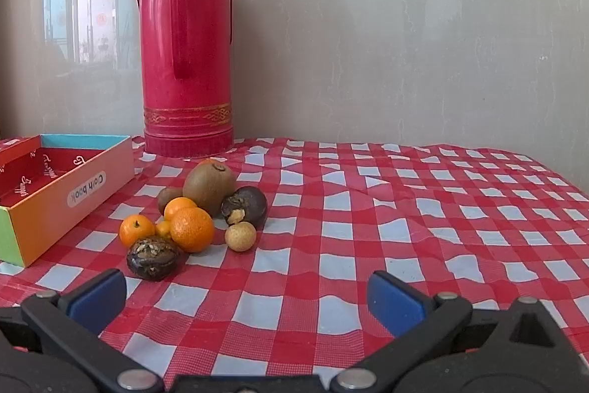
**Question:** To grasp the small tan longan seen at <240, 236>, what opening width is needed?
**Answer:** about 2.7 centimetres

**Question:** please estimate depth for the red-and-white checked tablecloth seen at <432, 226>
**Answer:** about 34.1 centimetres

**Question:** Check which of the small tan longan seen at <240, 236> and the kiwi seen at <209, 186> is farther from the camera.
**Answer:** the kiwi

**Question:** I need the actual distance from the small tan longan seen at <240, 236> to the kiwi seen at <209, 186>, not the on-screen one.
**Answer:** about 6.9 centimetres

